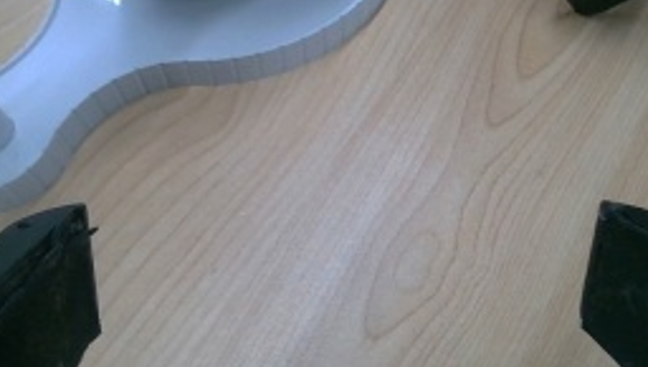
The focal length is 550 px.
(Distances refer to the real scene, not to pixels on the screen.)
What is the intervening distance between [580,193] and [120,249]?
0.170 m

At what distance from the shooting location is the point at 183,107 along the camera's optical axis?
0.229 metres

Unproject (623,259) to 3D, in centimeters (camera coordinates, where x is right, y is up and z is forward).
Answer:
(4.6, -1.2, 8.8)

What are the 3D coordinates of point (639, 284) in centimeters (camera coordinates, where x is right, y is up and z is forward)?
(4.7, -1.5, 8.5)

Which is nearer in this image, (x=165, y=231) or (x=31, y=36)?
(x=165, y=231)

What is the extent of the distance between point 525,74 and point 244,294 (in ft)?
0.477

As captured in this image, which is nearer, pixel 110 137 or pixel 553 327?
pixel 553 327

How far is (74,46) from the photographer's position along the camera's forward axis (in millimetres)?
231

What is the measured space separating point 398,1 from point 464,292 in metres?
0.138

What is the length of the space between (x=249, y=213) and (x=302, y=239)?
0.074 feet

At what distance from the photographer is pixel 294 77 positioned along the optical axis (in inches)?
9.29

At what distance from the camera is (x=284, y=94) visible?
232mm

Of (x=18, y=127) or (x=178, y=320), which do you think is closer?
(x=178, y=320)

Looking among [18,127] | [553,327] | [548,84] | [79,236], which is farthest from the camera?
[548,84]

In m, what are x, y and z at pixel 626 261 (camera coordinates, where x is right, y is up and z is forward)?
(0.046, -0.012, 0.088)

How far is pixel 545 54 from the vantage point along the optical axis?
239 mm

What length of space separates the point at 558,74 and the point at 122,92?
0.592ft

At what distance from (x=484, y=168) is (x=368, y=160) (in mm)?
44

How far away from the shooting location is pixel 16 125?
0.692 feet

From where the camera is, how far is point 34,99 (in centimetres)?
21.7

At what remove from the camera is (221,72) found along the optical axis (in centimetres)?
23.0

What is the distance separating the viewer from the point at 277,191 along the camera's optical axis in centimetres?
21.0

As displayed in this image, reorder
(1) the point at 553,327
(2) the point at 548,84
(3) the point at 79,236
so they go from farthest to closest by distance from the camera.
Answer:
(2) the point at 548,84
(1) the point at 553,327
(3) the point at 79,236
